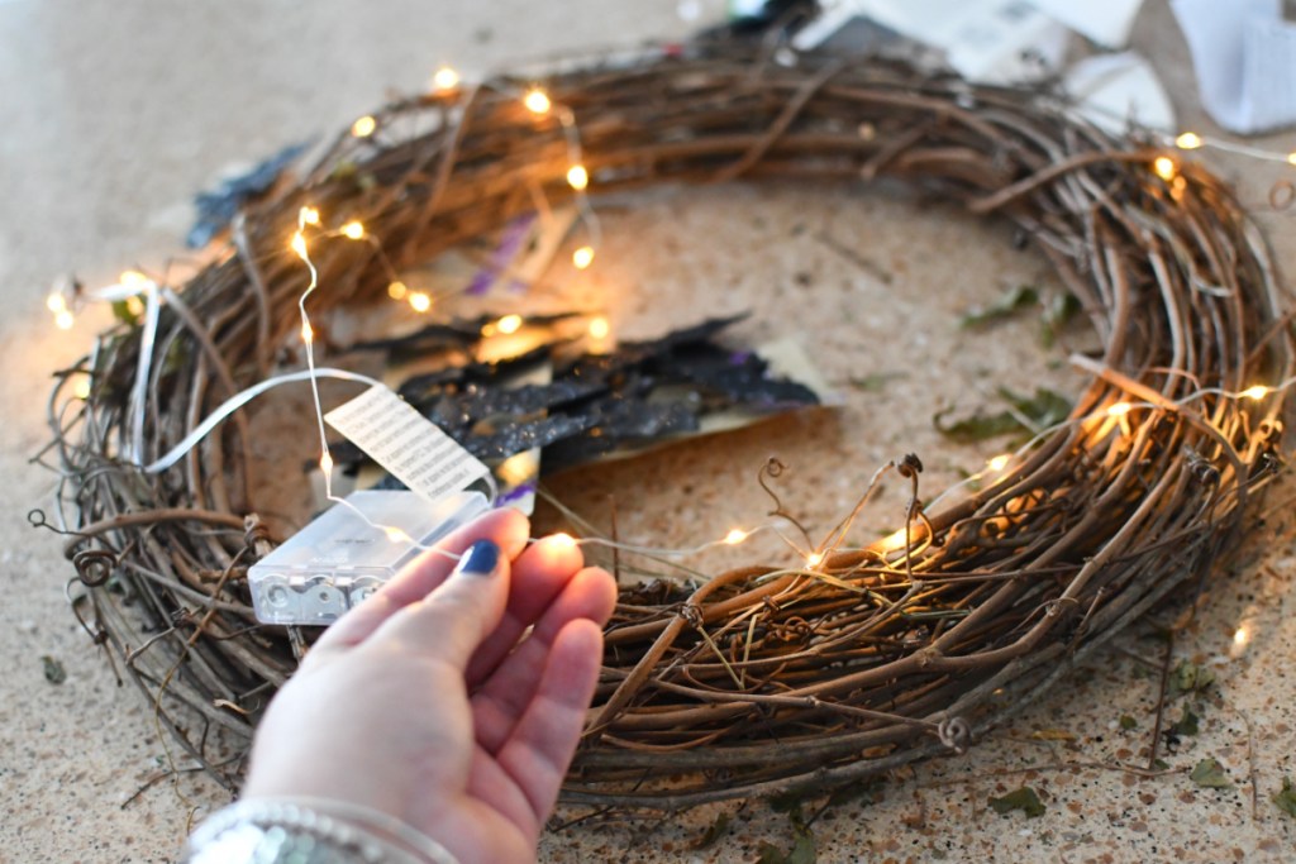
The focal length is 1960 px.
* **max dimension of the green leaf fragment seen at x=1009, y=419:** 0.047 meters
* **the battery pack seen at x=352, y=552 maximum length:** 0.073 meters
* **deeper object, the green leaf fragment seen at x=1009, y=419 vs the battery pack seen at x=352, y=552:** the green leaf fragment
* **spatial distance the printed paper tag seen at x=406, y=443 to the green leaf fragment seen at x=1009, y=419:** 0.217 meters
